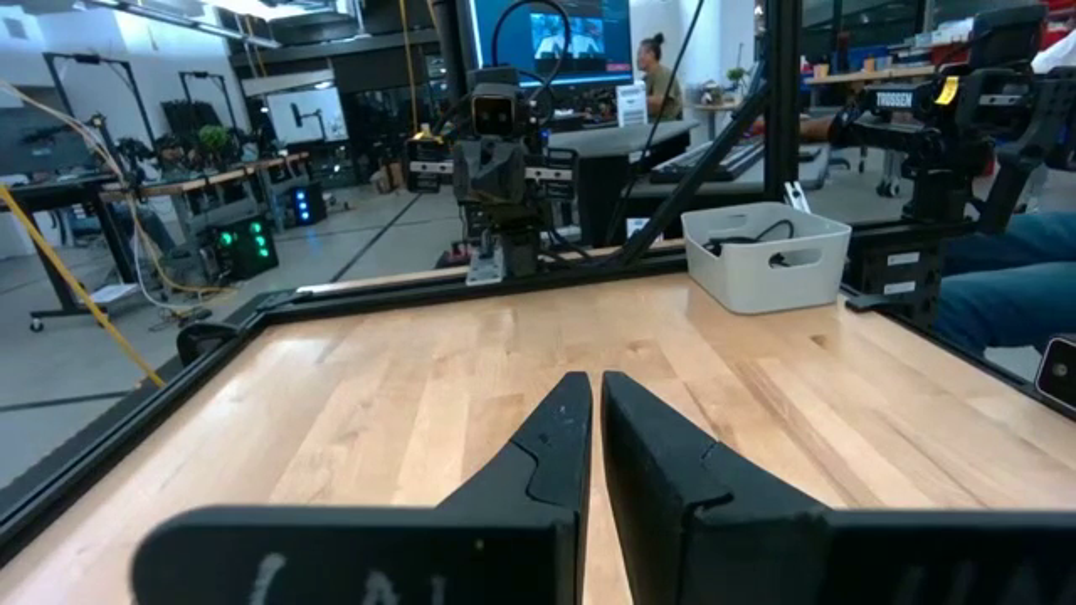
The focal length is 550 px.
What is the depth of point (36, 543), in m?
0.378
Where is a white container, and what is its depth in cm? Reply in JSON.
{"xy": [760, 286], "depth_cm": 57.7}
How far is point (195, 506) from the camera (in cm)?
39.4
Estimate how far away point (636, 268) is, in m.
0.764
